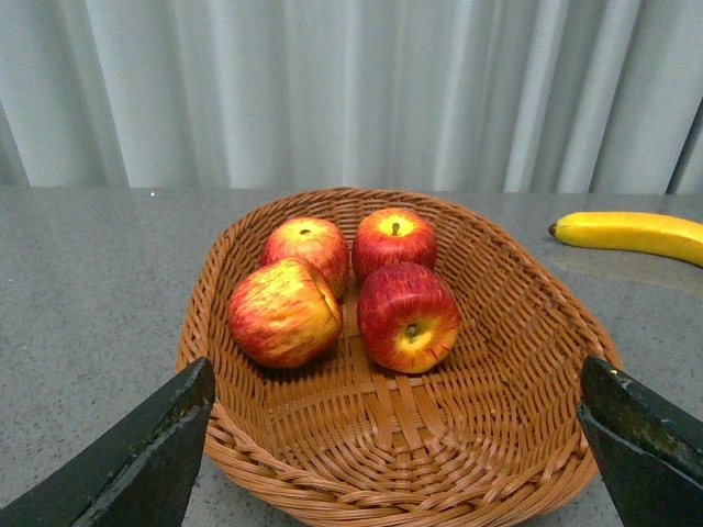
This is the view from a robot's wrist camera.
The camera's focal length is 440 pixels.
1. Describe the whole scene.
A woven brown basket with four red and yellow apples grouped toward its back left sits on a grey speckled surface. A yellow banana lies to the right of the basket, partly cut off by the edge of the photo, and a pale grey curtain hangs behind. Two dark gripper fingers reach in from the lower left and lower right.
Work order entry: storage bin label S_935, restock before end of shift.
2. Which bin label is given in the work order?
The bin label is S_935.
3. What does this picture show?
A brown wicker basket holding four red and yellow apples sits on a speckled grey surface, with a banana off to the right.
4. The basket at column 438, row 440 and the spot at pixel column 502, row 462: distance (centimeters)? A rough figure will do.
4
